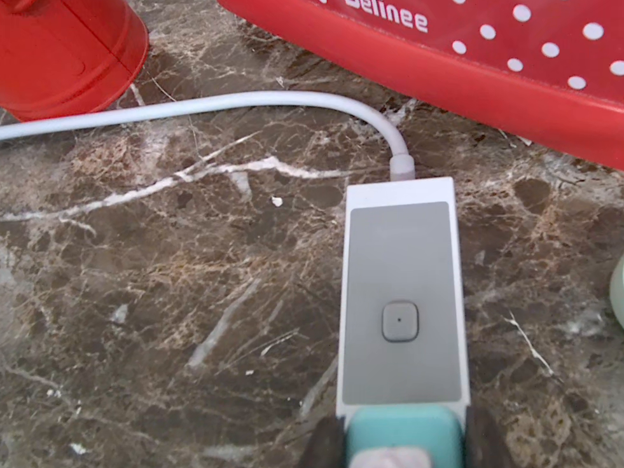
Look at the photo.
Q1. depth of the teal charger adapter at (402, 449)
A. 16.6 centimeters
B. 8.1 centimeters
A1. B

Q2. Need depth of the spot at pixel (526, 367) from the camera.
A. 23.8 centimeters
B. 15.4 centimeters
C. 36.6 centimeters
D. 10.0 centimeters
A2. B

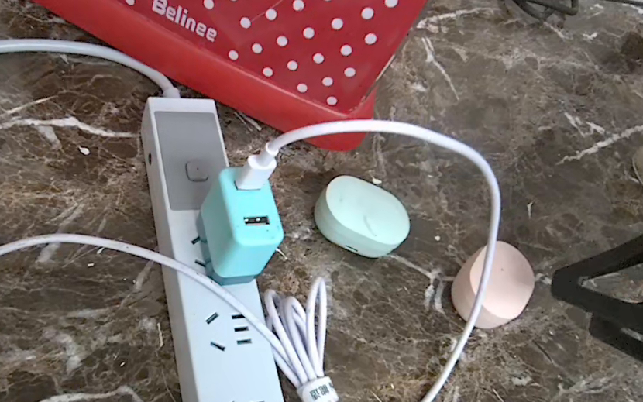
Q3. depth of the teal charger at (238, 227)
A. 60.1 centimeters
B. 96.9 centimeters
C. 37.3 centimeters
D. 23.2 centimeters
A3. D

Q4. Need depth of the spot at pixel (470, 352) from the camera.
A. 35.6 centimeters
B. 54.0 centimeters
A4. A

